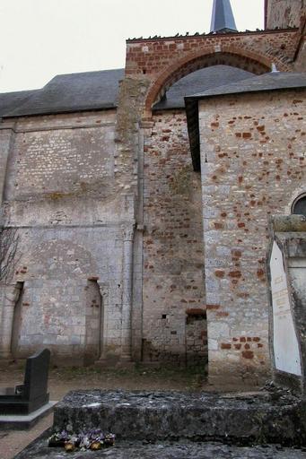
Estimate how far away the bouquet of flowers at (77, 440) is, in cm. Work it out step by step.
Endpoints: (47, 441), (115, 440)
Actual size ≈ 39.8 cm
Size in the image = sqrt((115 - 47)^2 + (441 - 440)^2) = 68 px
Focal length ≈ 380 px
Depth = focal length * actual size / size in the image = 380 * 39.8 / 68 = 222.4 cm
